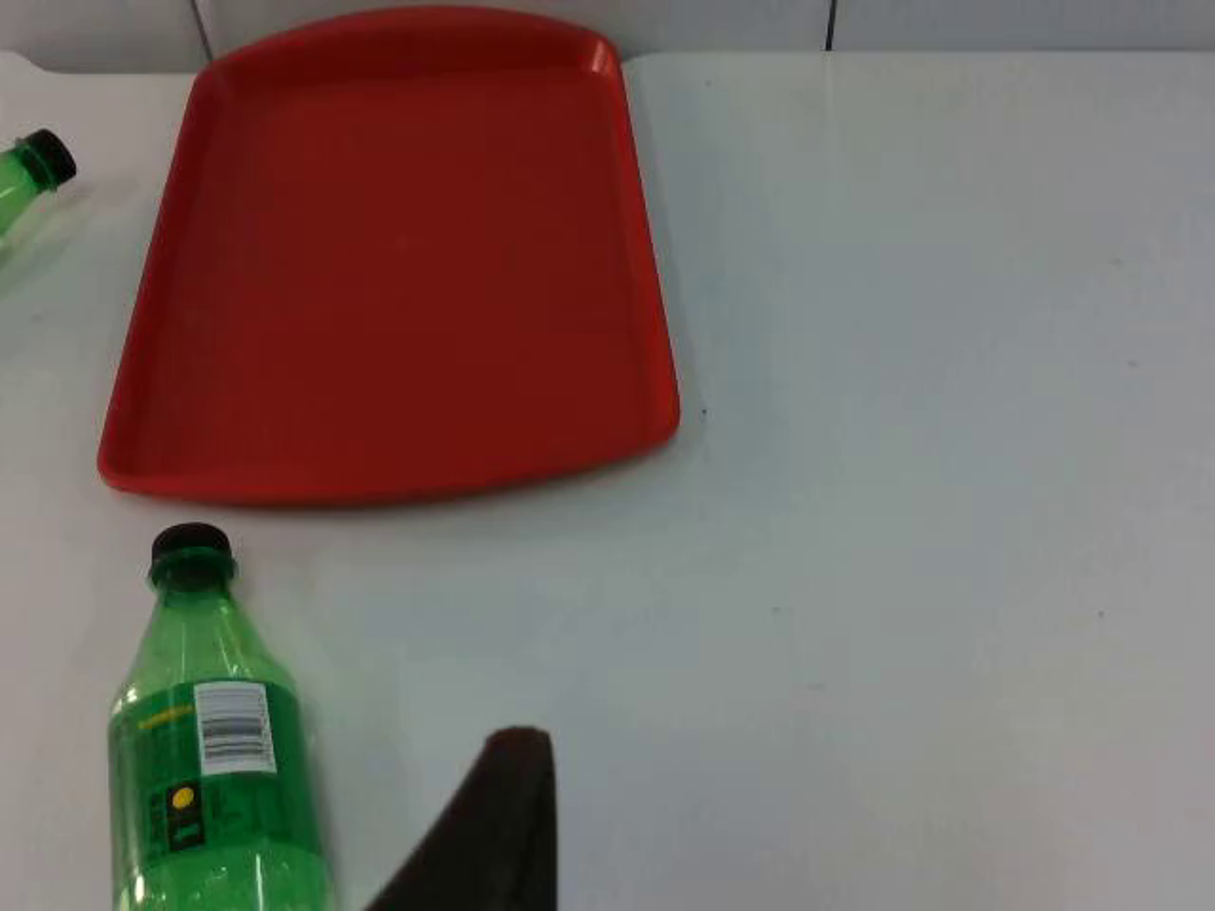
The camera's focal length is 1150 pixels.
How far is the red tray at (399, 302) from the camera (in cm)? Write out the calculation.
Physical size ≈ 25.9 cm
Edge pixels: (142, 287), (646, 224)
Size in pixels = √((646 - 142)² + (287 - 224)²) = 508 px
Distance = focal length · physical size / size in pixels = 1150 · 25.9 / 508 = 58.6 cm
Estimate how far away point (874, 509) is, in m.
0.493
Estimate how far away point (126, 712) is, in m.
0.392
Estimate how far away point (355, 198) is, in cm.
64.6
